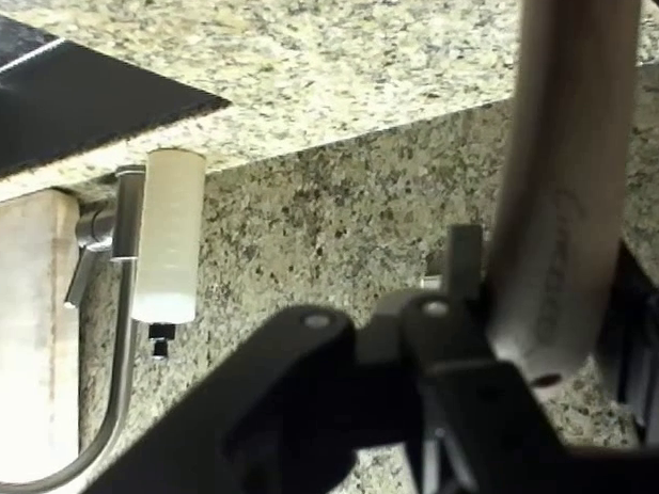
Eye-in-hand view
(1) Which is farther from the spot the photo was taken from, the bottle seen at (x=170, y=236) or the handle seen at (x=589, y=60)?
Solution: The bottle
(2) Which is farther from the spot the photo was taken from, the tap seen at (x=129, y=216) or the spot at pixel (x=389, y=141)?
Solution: The tap seen at (x=129, y=216)
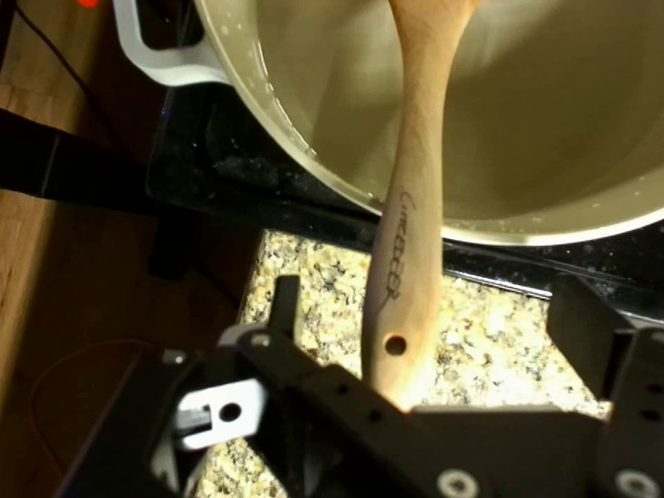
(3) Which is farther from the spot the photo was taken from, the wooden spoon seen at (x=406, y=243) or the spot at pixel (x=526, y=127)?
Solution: The spot at pixel (x=526, y=127)
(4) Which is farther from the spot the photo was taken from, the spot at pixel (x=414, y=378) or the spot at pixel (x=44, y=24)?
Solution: The spot at pixel (x=44, y=24)
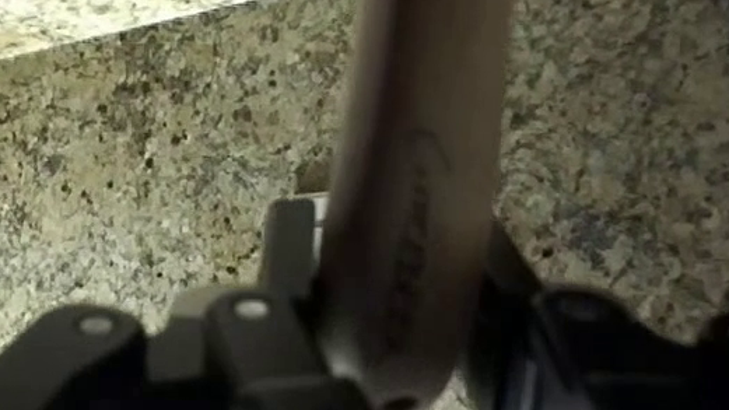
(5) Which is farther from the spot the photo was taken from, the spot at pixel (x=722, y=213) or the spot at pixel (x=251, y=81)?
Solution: The spot at pixel (x=251, y=81)
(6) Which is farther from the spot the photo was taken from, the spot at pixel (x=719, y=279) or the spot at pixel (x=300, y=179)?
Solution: The spot at pixel (x=300, y=179)
